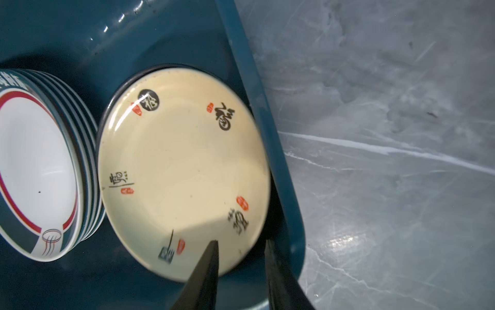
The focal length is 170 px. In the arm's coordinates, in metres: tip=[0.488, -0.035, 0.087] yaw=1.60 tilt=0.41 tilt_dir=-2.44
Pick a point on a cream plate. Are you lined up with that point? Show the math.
Cream plate: pixel (182, 167)
Spot straight below the gripper: (251, 218)
Error right in the image ≈ -0.061 m
Error up in the image ≈ 0.030 m
Image right, in the arm's axes = (cos(yaw), sin(yaw)) = (cos(1.60), sin(1.60)) = (-0.029, 1.000)
Image up, in the arm's axes = (-sin(yaw), cos(yaw)) = (-1.000, -0.029)
Move = error right · image right + error up · image up = -0.061 · (-0.029, 1.000) + 0.030 · (-1.000, -0.029) = (-0.028, -0.062) m
Target = tip + move = (0.488, -0.035) + (-0.028, -0.062) = (0.460, -0.097) m
Length of the move = √((-0.028)² + (-0.062)²) = 0.068 m
Lined up (within 0.02 m)? 0.068 ≥ 0.02, so no
